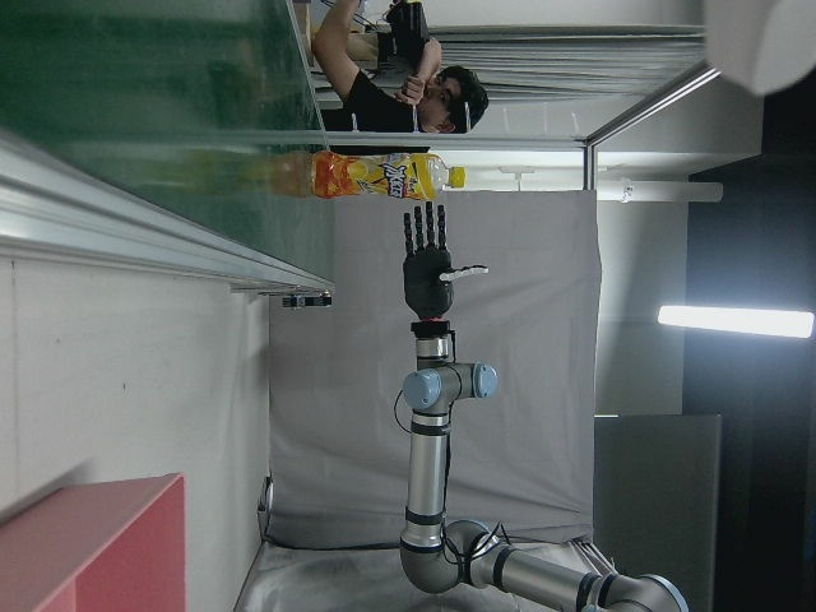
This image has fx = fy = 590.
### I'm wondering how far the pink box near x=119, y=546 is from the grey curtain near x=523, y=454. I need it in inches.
Looks like 51.3 inches.

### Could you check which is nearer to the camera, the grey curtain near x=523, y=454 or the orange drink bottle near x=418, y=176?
Pretty sure it's the orange drink bottle.

